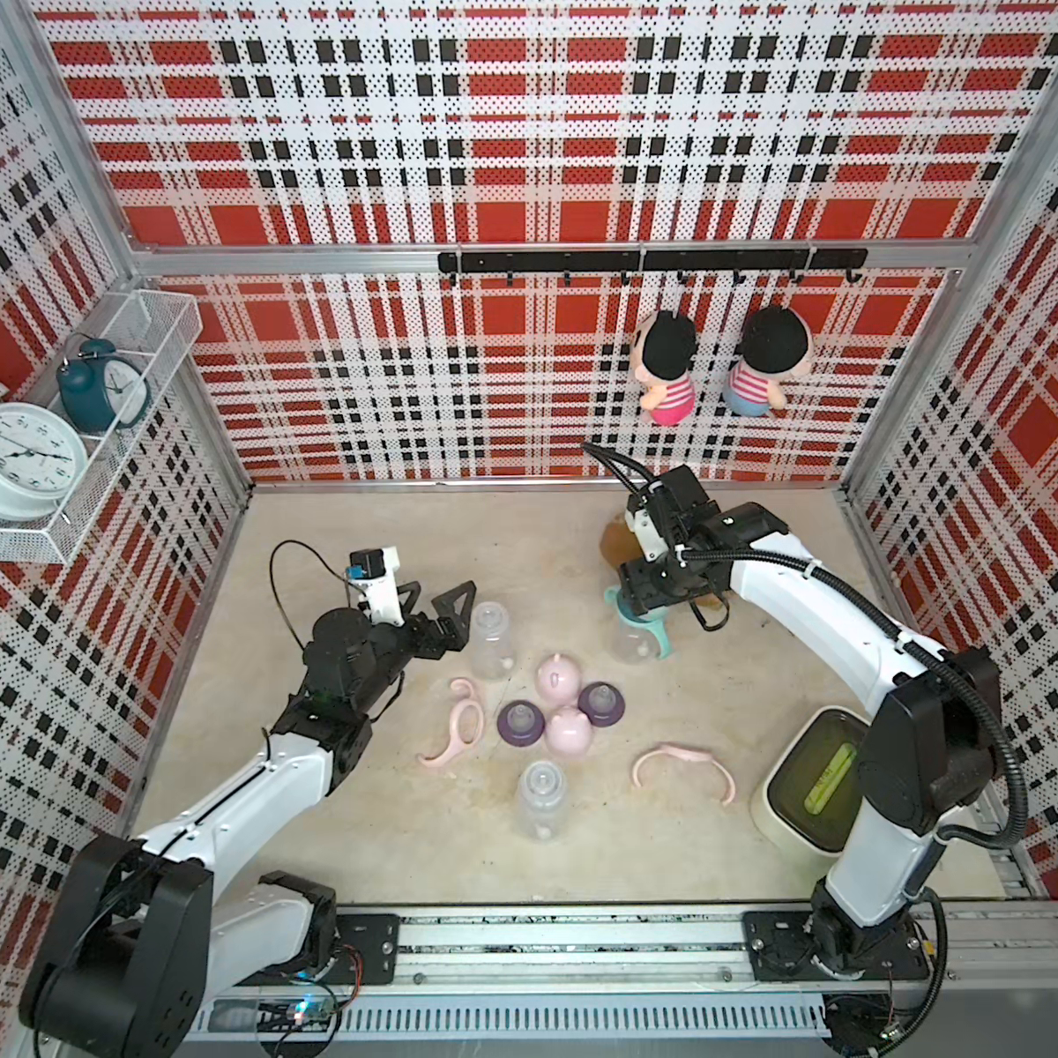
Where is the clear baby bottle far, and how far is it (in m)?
(625, 642), 0.996 m
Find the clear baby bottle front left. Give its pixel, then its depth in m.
(545, 803), 0.737 m
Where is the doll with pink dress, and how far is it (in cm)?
(665, 343), 96.1 cm
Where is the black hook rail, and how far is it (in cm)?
(793, 260), 90.2 cm
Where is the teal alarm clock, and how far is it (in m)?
(102, 389), 0.724 m
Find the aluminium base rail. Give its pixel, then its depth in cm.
(662, 972), 74.3 cm
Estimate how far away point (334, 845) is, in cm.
83.2
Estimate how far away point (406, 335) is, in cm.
103.8
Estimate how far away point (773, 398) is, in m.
1.00
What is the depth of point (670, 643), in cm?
90.6
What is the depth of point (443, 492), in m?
1.29
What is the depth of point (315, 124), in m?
0.80
